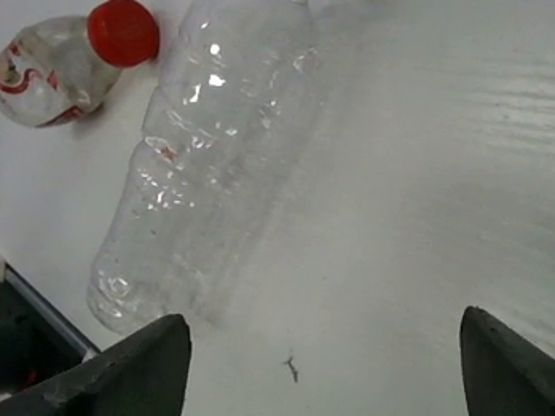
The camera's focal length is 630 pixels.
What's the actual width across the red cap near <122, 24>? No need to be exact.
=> 4 centimeters.
